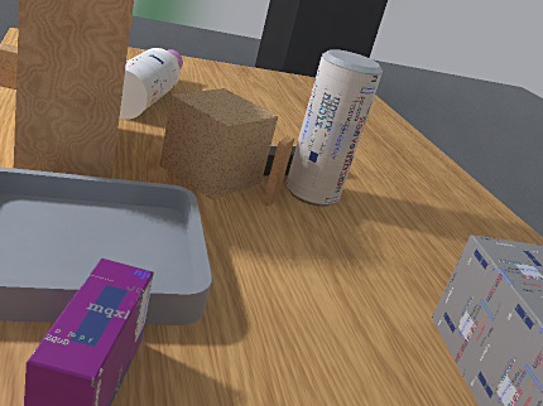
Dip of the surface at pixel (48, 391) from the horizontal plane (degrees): 90
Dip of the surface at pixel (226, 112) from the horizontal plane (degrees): 0
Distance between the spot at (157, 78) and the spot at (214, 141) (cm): 17.4
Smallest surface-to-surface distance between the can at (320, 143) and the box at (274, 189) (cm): 1.4
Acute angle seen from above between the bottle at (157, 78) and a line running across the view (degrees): 81
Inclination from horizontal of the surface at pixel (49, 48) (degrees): 90
